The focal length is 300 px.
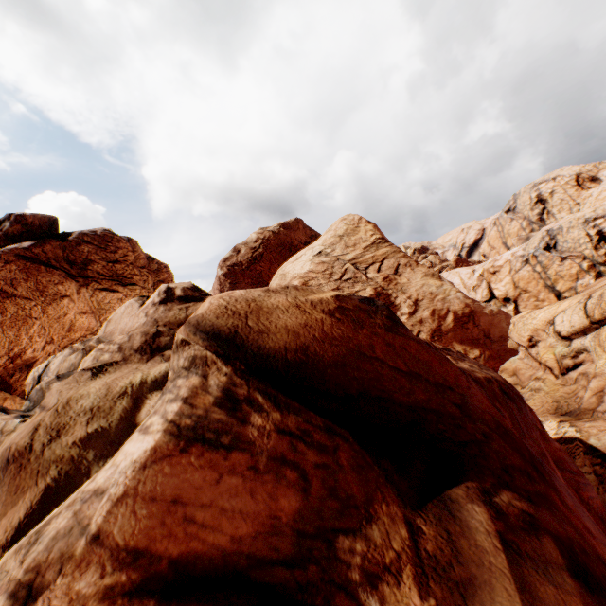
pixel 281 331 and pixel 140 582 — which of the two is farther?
pixel 281 331

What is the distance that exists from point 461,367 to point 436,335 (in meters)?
22.4

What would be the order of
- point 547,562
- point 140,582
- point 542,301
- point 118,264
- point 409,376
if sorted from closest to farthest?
point 140,582
point 547,562
point 409,376
point 118,264
point 542,301

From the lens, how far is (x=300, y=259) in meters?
40.8

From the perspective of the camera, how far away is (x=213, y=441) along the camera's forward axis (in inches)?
160

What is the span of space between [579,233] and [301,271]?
37.5 meters

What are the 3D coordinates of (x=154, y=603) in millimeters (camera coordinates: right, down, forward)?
(-1305, 2647, 2668)

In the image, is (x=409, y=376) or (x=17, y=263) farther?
(x=17, y=263)

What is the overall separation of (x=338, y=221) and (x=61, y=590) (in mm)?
44633

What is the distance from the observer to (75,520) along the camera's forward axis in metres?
2.95

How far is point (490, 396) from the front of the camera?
845 centimetres

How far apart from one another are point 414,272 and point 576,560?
109 ft

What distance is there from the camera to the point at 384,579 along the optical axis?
11.6 ft

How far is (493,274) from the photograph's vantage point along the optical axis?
50.8m

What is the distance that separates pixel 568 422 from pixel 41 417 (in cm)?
1996

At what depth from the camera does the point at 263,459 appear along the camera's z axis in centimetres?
414

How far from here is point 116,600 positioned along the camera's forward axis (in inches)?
101

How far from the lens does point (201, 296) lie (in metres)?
9.70

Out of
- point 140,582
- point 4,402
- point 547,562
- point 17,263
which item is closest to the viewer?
point 140,582

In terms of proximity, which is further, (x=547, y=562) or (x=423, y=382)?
(x=423, y=382)

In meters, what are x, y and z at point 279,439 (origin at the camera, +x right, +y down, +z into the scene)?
(-0.34, 1.99, 4.41)

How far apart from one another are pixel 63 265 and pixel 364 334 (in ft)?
95.5

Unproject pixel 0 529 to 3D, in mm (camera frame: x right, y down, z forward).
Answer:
(-4481, 3359, 4488)
